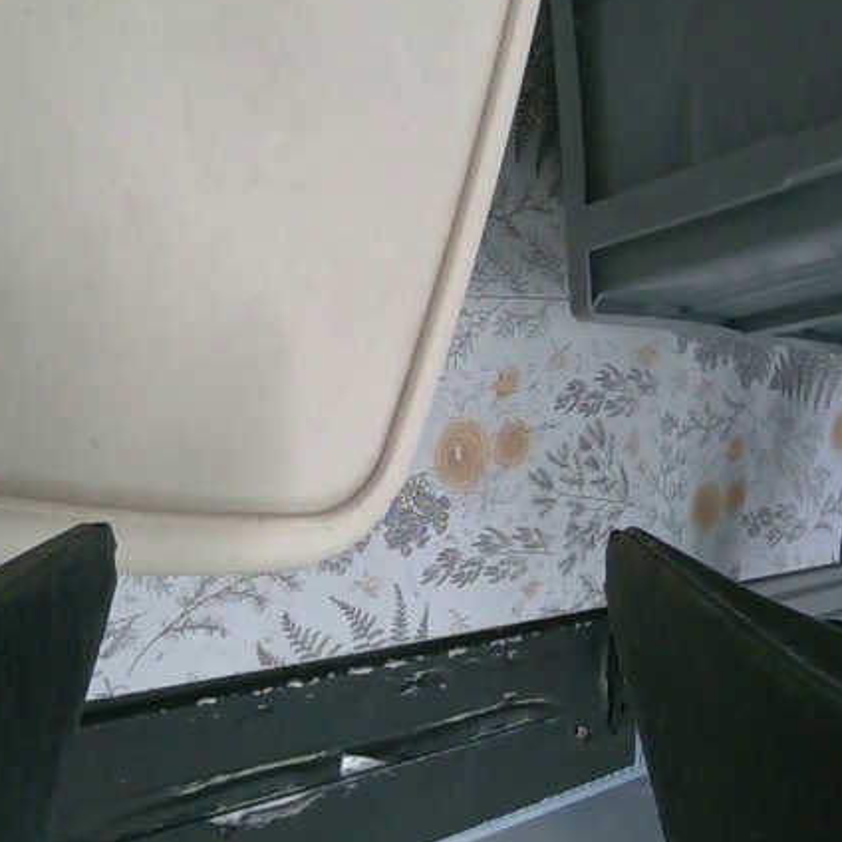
Question: State the lateral offset of the grey rectangular bin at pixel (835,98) with respect to the gripper tips. In millimeters, please.
Answer: right by 187

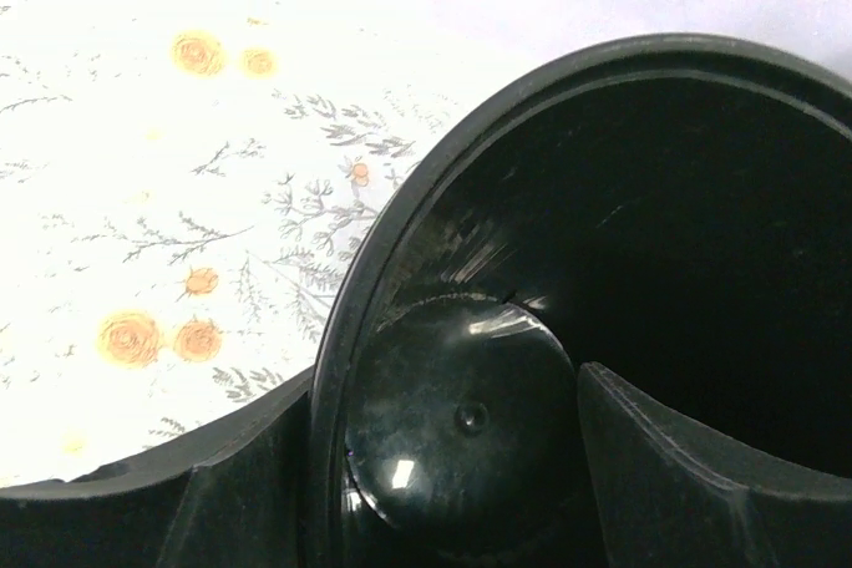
Question: State the lateral offset of the black container at pixel (680,218) with respect to the gripper tips. In millimeters, please.
Answer: right by 75

